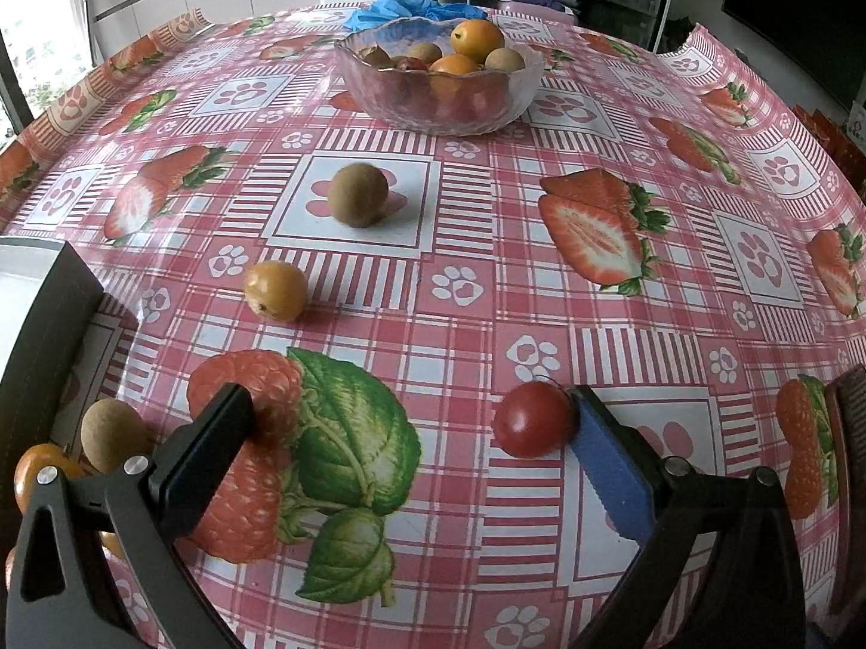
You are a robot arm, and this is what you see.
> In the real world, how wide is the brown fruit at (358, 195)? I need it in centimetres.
Looks like 2.5 centimetres.
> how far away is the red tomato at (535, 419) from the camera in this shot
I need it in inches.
Roughly 3.7 inches from the viewpoint.
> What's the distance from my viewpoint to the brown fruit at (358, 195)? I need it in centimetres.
Estimated at 14.6 centimetres.
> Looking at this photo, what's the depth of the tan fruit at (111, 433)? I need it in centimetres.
Roughly 8.2 centimetres.
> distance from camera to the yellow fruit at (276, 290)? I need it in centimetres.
It's roughly 12.2 centimetres from the lens.
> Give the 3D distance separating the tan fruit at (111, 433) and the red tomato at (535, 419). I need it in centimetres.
It's about 13.1 centimetres.
